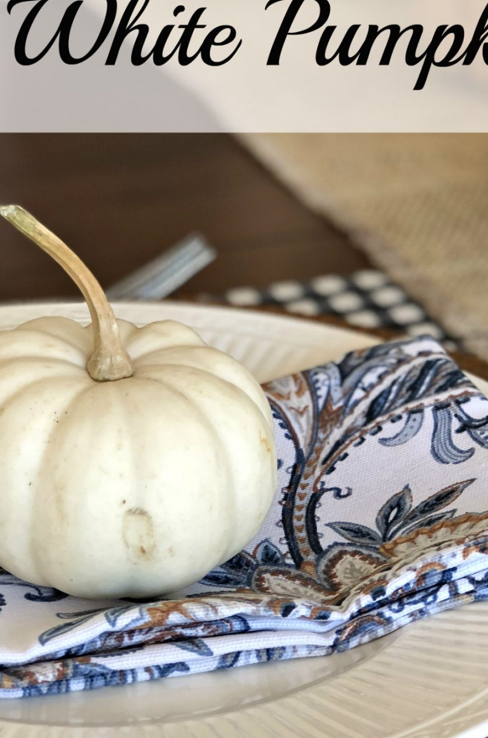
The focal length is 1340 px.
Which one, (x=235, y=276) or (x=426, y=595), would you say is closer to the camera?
(x=426, y=595)

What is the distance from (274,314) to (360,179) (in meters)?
0.38

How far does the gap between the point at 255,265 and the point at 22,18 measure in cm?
44

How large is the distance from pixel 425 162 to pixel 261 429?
61 cm

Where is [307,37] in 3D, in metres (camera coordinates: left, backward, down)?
(-0.06, -1.29, -0.32)

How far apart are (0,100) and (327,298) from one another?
1.19 feet

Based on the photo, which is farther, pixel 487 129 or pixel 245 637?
pixel 487 129

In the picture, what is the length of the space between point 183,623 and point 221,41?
3.18 ft

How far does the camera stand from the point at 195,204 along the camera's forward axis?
33.9 inches

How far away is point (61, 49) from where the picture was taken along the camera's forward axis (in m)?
1.05

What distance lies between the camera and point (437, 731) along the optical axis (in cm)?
36

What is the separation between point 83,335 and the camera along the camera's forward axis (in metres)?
0.46

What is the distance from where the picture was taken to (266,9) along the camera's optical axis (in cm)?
137

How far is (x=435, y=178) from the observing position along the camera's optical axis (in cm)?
98

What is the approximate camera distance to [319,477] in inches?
18.9

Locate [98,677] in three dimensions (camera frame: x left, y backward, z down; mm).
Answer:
(41, -386, 87)

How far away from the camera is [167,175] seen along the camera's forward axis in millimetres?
892

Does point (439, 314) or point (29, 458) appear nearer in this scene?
point (29, 458)

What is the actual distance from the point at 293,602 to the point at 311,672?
21 mm

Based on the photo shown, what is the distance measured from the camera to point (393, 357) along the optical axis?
0.52m

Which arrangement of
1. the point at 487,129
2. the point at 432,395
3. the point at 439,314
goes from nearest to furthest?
the point at 432,395 < the point at 439,314 < the point at 487,129

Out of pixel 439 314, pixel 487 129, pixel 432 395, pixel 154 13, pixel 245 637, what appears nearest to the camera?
pixel 245 637

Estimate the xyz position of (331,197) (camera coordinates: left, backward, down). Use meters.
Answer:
(-0.06, -0.89, -0.11)
